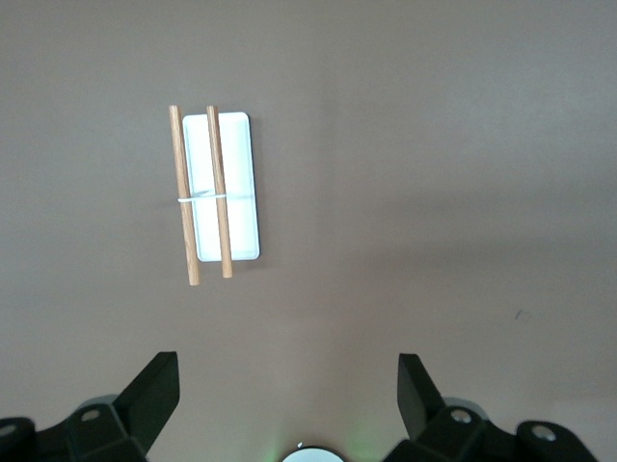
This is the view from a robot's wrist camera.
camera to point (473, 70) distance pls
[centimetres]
About 57.6 cm from the camera.
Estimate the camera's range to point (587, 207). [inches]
It's about 24.0 in away.
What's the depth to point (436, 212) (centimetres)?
61.9 cm.
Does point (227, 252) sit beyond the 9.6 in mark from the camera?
Yes.
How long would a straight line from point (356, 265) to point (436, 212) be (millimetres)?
Best guess: 159 mm.
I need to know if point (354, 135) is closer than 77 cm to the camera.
Yes.
